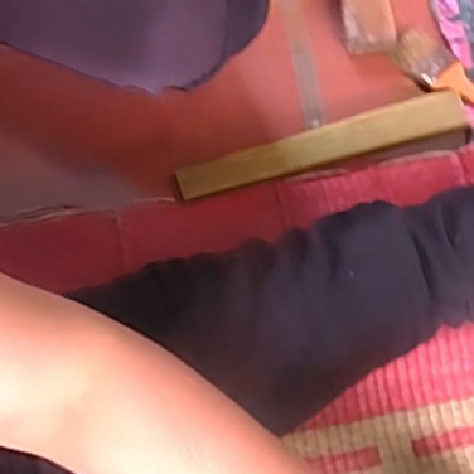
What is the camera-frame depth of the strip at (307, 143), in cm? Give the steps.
Edge pixels: (178, 184), (464, 106)
Actual size across the view ≈ 28.5 cm
Size in the image = √((464 - 178)² + (184 - 106)²) = 296 px
Focal length ≈ 700 px
Distance = focal length × actual size / size in the image = 700 × 28.5 / 296 = 67.4 cm
